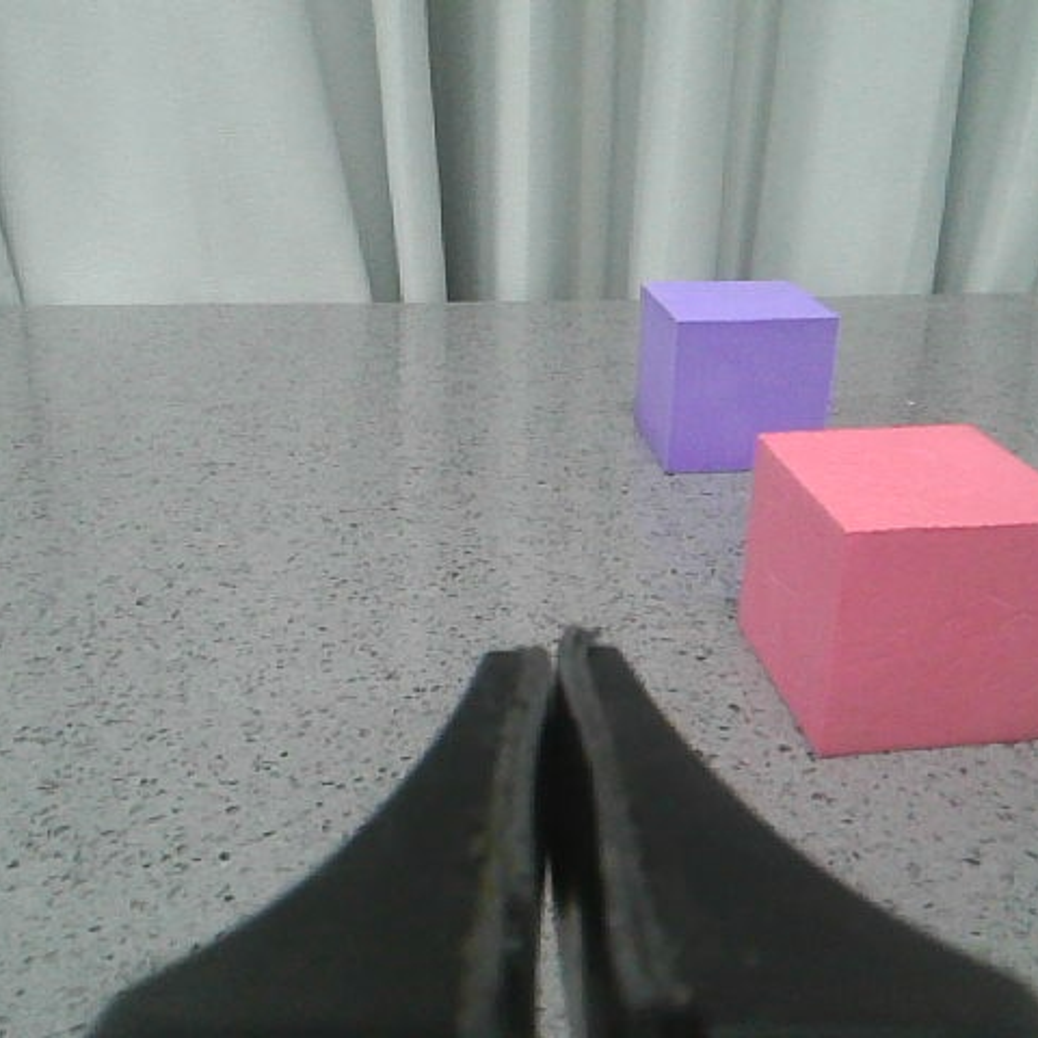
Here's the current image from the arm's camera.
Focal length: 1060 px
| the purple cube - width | 8 cm. |
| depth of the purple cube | 38 cm. |
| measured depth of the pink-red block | 23 cm. |
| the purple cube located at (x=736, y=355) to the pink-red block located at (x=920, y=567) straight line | 17 cm. |
